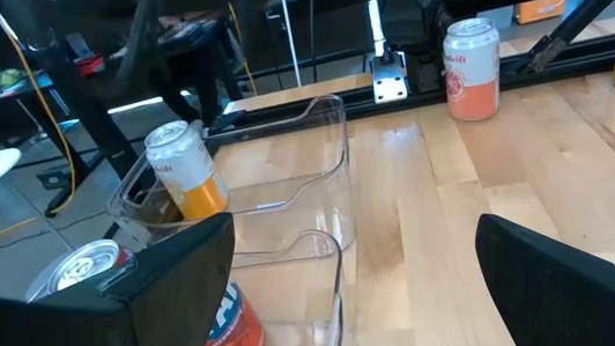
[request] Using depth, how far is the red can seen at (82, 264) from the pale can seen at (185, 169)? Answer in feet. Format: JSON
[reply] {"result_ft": 0.6}
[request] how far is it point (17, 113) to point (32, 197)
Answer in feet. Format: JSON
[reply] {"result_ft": 4.0}
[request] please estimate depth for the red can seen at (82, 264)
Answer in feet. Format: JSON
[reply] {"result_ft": 0.9}
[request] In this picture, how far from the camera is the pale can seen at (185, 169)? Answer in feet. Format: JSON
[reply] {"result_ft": 1.4}
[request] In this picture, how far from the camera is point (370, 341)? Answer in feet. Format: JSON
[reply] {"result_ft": 1.0}
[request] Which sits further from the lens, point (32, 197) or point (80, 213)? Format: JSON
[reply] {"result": "point (32, 197)"}
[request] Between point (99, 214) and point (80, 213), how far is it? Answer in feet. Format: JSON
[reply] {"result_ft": 0.6}
